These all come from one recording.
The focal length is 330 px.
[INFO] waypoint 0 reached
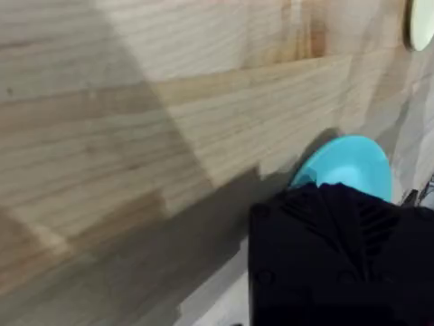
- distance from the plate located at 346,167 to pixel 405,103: 21 cm
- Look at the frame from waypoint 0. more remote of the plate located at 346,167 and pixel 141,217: the plate located at 346,167
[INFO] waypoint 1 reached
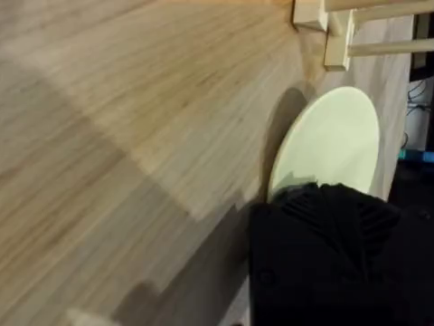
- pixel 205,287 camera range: 14 cm
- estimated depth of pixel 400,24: 57 cm
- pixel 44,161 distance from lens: 8 cm
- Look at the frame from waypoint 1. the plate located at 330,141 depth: 20 cm
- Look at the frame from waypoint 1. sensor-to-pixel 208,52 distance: 13 cm
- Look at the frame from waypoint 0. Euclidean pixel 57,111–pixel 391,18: 25 cm
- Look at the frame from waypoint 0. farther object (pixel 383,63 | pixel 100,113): pixel 383,63
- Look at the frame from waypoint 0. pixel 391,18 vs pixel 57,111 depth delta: 16 cm
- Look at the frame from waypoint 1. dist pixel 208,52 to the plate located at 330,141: 11 cm
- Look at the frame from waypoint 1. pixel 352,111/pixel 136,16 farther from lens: pixel 352,111
